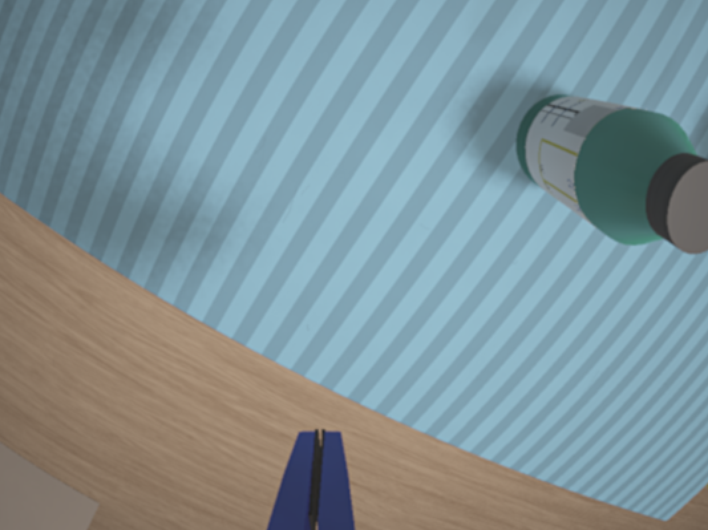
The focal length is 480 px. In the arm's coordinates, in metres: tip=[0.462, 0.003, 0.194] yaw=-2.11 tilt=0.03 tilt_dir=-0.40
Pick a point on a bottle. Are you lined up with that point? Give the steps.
Bottle: at (626, 172)
Where the gripper would land: (337, 243)
Offset right in the image ~ 0.101 m
Offset up in the image ~ 0.058 m
Image right, in the arm's axes = (cos(yaw), sin(yaw)) = (cos(-2.11), sin(-2.11)) = (-0.513, -0.858)
Image up, in the arm's axes = (-sin(yaw), cos(yaw)) = (0.858, -0.513)
Move = offset right * image right + offset up * image up = 0.101 * (-0.513, -0.858) + 0.058 * (0.858, -0.513) = (-0.002, -0.116) m
New position = tip + move = (0.462, 0.003) + (-0.002, -0.116) = (0.460, -0.113) m
Length of the move = sqrt((-0.002)**2 + (-0.116)**2) = 0.116 m
Lined up (within 0.02 m)? 0.116 >= 0.02, so no
